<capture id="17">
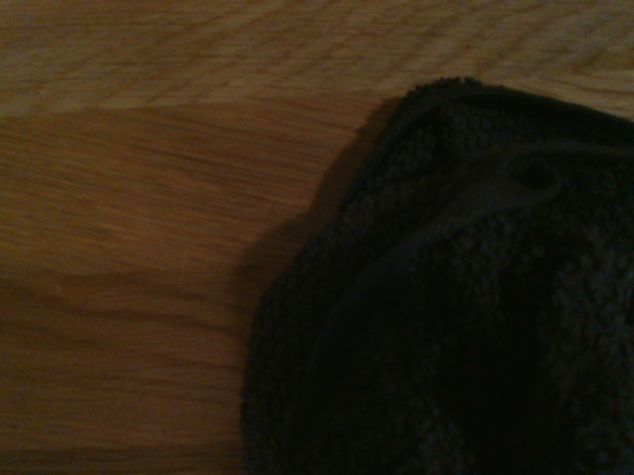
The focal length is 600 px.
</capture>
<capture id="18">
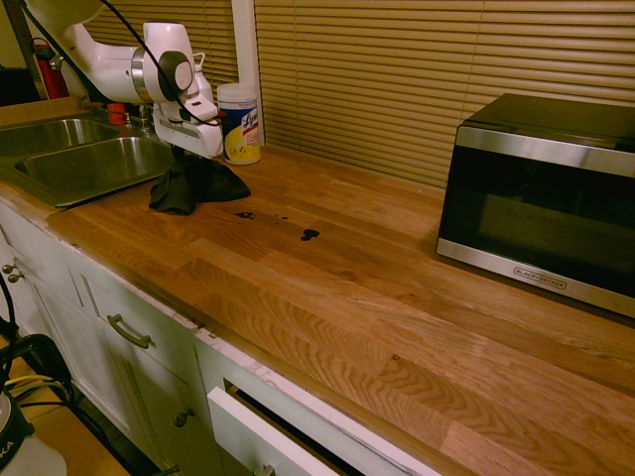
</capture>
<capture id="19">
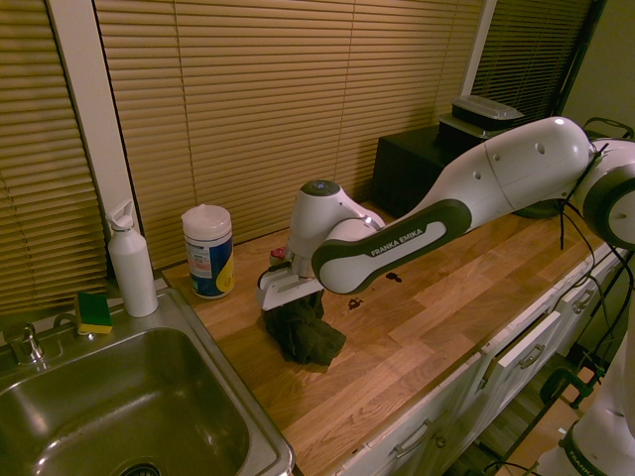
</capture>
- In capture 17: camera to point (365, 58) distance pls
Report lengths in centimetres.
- about 18.7 cm
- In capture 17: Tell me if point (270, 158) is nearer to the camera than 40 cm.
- yes
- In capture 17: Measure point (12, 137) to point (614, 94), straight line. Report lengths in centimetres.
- about 18.5 cm
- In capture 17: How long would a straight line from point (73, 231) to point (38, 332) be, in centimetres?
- about 3.2 cm
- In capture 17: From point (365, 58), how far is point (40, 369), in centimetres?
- about 13.6 cm
